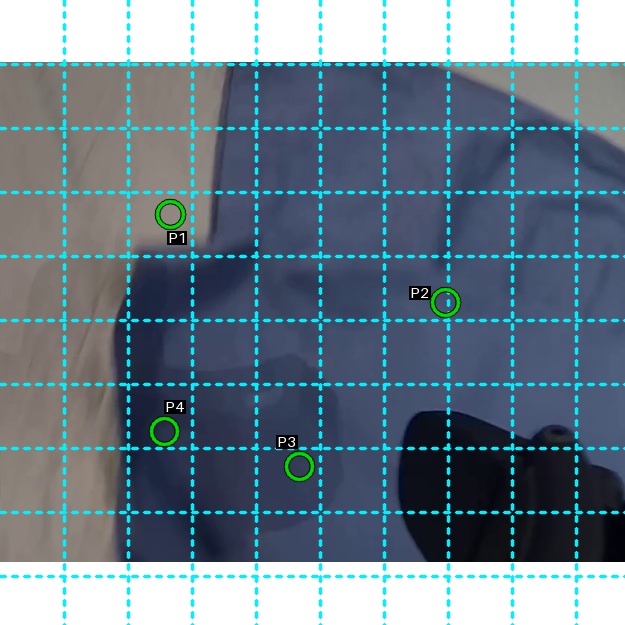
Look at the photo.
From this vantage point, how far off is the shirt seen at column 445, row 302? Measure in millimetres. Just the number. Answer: 238
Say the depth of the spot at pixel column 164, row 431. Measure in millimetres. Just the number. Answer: 168
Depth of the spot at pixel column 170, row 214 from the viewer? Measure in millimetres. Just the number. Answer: 185
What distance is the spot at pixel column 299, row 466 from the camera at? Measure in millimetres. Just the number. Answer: 188
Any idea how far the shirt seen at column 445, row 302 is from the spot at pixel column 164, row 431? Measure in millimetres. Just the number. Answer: 162
